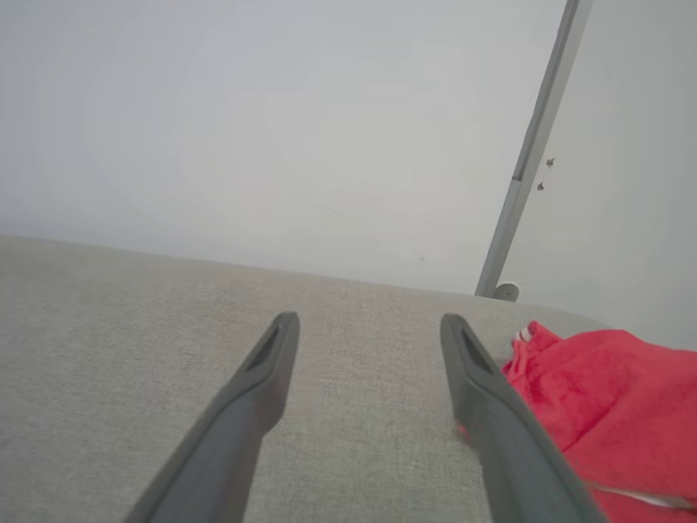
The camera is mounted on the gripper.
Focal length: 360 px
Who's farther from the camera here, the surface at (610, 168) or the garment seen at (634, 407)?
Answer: The surface at (610, 168).
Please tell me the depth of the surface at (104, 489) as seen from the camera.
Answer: 7.4 in.
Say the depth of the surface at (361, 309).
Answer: 13.7 in.
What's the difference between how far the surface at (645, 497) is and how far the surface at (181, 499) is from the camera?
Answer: 5.4 in.
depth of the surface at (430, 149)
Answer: 19.1 in.
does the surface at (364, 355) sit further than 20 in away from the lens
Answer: No.
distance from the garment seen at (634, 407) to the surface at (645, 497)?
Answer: 2.2 in.
